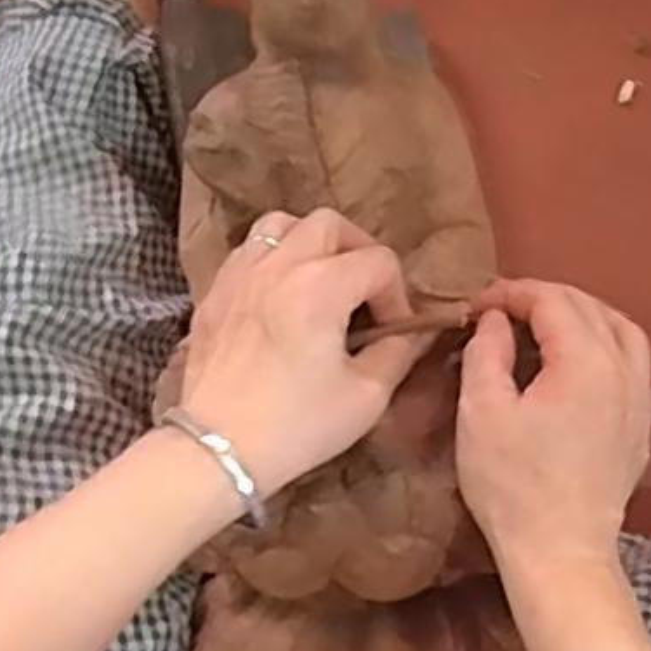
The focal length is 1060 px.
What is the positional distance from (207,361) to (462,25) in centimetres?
37.4

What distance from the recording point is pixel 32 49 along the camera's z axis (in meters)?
0.61

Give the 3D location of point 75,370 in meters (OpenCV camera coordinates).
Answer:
(-0.117, 0.021, 0.508)

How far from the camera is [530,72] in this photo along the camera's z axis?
2.292ft

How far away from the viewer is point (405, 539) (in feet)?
1.39

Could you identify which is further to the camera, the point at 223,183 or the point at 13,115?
the point at 13,115

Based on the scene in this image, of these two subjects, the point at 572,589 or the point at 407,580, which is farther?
the point at 407,580

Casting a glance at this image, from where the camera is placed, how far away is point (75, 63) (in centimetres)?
59.8

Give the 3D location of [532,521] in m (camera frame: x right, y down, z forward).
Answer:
(0.075, 0.071, 0.385)

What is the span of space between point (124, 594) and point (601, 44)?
515 mm

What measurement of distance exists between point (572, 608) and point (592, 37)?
465 millimetres

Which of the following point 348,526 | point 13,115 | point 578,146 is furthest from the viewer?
point 578,146

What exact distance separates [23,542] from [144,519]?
39 millimetres

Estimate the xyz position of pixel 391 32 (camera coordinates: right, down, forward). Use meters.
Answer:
(0.042, -0.187, 0.665)

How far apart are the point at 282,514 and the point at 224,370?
66mm

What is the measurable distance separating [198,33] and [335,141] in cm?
12.1

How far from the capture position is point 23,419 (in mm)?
494

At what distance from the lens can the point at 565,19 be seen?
71.2 centimetres

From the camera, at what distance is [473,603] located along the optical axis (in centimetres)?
47.0

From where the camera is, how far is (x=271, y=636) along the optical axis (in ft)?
1.55

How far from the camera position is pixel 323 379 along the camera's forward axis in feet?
1.33

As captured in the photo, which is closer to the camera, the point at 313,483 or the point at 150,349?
the point at 313,483

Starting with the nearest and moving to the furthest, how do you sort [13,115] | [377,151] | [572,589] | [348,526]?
1. [572,589]
2. [348,526]
3. [377,151]
4. [13,115]
